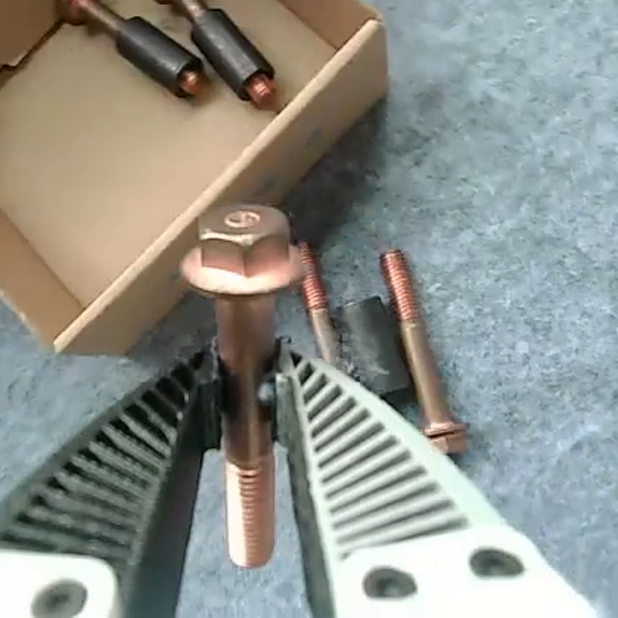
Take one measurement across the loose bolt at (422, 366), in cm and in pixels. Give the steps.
True size ≈ 7.2 cm
Endpoints: (384, 255), (452, 451)
Size in pixels = √((452 - 384)² + (451 - 255)²) = 207 px
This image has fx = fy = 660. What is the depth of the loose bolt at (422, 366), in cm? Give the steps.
Distance from the camera = focal length · true size / size in pixels = 660 · 7.2 / 207 = 23.0 cm
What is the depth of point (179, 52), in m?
0.262
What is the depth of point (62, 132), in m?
0.286
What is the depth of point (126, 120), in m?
0.280
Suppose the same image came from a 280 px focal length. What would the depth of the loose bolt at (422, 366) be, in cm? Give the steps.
Distance from the camera = focal length · true size / size in pixels = 280 · 7.2 / 207 = 9.7 cm
